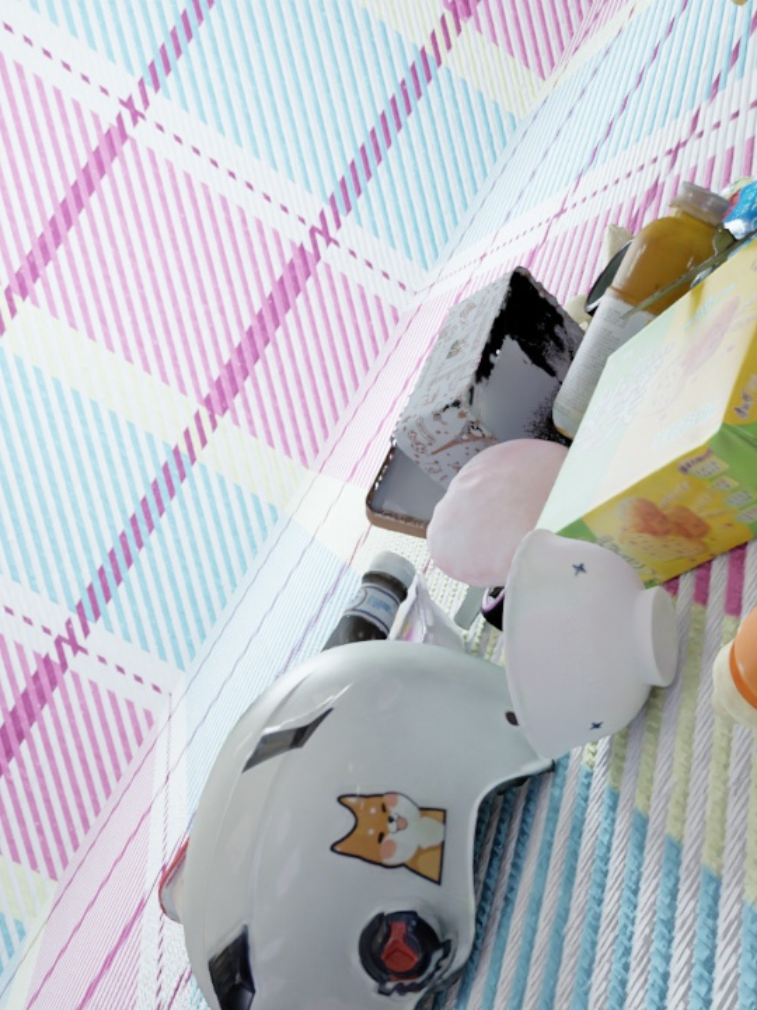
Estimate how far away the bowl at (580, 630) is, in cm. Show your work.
Edges: (552, 532), (554, 760)
Physical size ≈ 11.5 cm
Size in pixels = √((554 - 552)² + (760 - 532)²) = 228 px
Focal length ≈ 1290 px
Depth = focal length · physical size / size in pixels = 1290 · 11.5 / 228 = 65.1 cm
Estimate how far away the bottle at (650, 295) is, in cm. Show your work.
Edges: (720, 195), (554, 423)
Physical size ≈ 19.3 cm
Size in pixels = √((720 - 554)² + (423 - 195)²) = 282 px
Depth = focal length · physical size / size in pixels = 1290 · 19.3 / 282 = 88.3 cm
